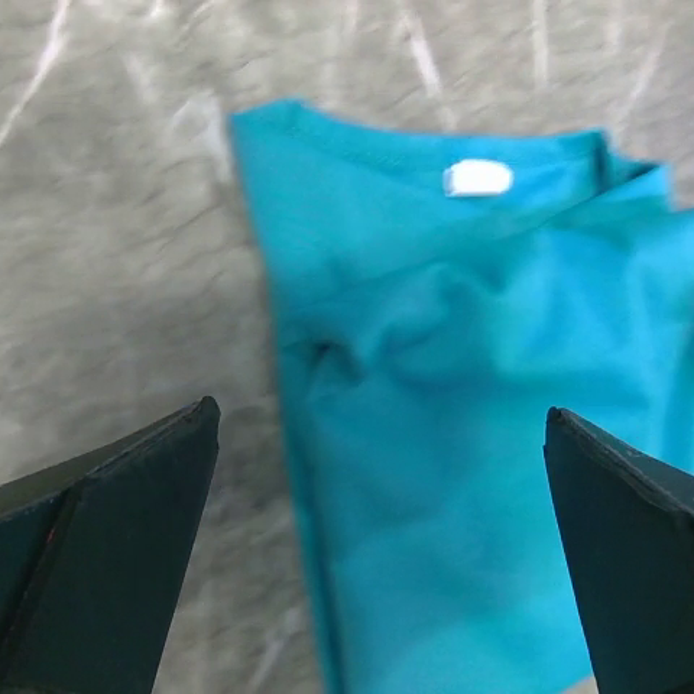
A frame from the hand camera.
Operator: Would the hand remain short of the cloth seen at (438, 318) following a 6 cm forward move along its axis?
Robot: no
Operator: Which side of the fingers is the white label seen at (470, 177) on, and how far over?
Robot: right by 3.2 cm
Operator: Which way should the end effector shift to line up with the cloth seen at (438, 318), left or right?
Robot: right
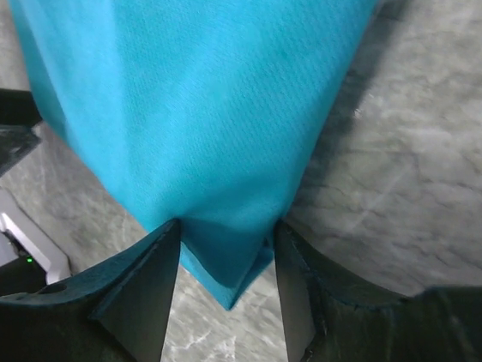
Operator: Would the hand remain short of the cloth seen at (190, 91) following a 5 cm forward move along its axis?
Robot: no
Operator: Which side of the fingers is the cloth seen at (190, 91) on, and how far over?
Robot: left by 1.2 cm
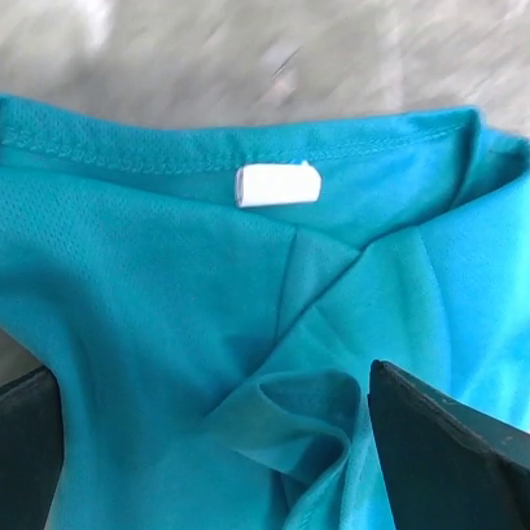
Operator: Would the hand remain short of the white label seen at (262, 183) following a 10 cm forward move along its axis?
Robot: no
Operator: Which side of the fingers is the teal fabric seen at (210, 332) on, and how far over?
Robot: left by 0.4 cm
